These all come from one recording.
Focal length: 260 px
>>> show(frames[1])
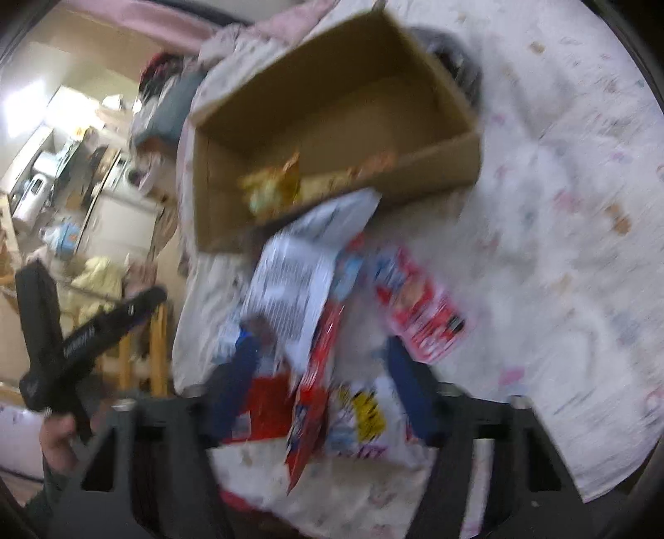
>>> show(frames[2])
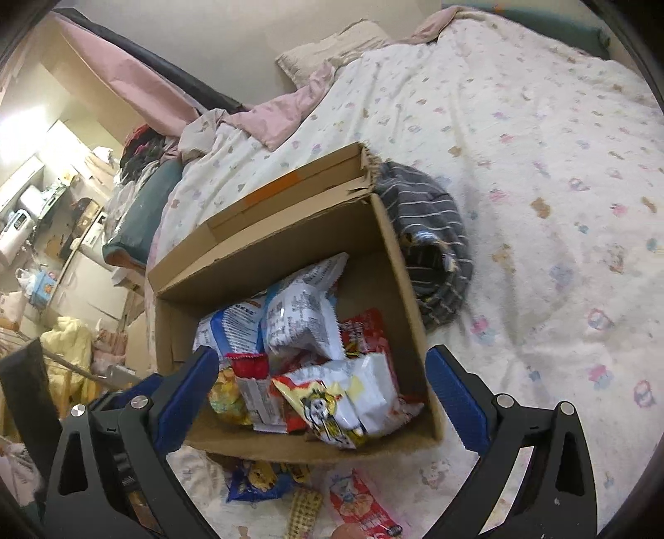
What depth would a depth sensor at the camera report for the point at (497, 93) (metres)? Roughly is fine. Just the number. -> 0.30
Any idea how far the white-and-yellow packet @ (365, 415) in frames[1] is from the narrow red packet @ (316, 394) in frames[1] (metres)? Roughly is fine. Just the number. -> 0.05
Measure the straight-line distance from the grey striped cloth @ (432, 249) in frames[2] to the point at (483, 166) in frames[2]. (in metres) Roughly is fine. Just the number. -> 0.16
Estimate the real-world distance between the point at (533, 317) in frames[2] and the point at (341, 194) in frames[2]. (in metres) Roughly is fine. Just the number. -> 0.22
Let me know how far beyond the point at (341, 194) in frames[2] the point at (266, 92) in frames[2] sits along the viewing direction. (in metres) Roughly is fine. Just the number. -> 0.97
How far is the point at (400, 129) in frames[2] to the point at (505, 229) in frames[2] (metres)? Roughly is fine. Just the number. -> 0.29
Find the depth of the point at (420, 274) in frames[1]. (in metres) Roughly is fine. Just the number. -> 0.20
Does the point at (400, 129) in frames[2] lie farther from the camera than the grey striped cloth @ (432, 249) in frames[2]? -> yes
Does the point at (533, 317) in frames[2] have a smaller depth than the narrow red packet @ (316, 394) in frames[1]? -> no
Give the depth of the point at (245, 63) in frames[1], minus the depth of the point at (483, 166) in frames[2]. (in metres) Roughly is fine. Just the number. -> 0.26
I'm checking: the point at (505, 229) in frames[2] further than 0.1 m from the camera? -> yes
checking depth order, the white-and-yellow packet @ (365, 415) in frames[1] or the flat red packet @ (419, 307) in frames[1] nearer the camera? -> white-and-yellow packet
